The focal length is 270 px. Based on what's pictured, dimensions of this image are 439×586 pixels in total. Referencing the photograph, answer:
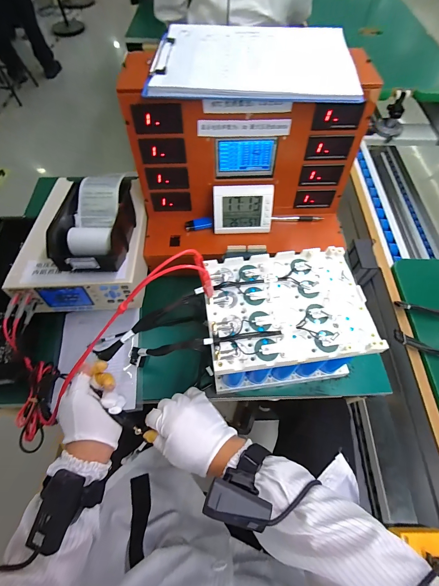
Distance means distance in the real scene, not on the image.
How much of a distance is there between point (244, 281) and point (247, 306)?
0.141 feet

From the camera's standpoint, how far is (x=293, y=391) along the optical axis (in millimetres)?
502

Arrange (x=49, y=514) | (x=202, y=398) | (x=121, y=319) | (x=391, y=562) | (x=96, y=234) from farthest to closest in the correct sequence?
(x=121, y=319) → (x=96, y=234) → (x=202, y=398) → (x=49, y=514) → (x=391, y=562)

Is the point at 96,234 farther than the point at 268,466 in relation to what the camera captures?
Yes

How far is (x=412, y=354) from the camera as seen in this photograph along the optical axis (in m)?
0.489

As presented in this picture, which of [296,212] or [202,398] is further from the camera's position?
[296,212]

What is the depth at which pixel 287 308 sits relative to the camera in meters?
0.409

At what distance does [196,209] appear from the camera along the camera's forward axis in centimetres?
57.2

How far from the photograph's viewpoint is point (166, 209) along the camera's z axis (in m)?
0.577

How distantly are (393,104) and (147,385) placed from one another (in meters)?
1.213

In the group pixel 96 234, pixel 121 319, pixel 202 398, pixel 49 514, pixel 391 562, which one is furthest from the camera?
pixel 121 319

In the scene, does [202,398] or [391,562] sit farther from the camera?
[202,398]

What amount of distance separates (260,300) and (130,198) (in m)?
0.321

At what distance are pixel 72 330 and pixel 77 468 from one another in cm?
29.0

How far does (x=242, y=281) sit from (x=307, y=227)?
246mm

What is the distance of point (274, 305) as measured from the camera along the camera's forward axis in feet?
1.350

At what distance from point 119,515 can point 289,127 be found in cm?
69.7

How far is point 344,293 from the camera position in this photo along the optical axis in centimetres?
42.1

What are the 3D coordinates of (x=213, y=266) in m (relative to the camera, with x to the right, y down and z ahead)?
(-0.010, -0.042, 0.444)

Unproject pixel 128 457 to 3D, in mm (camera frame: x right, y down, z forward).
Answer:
(-170, 306, 511)

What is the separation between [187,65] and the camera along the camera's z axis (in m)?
0.424

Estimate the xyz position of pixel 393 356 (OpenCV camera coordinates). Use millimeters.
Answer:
(340, 125, 538)

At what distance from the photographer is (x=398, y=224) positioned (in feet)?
3.820
